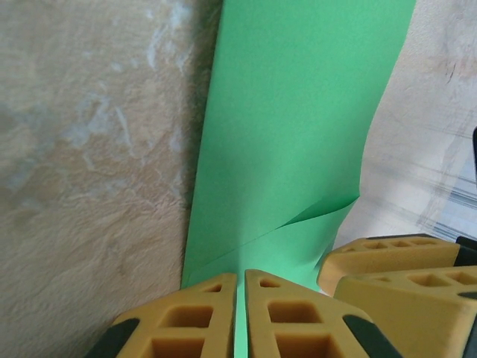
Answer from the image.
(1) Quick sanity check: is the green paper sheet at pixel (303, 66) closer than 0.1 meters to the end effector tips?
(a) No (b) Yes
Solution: b
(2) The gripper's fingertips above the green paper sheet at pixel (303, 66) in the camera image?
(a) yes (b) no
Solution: b
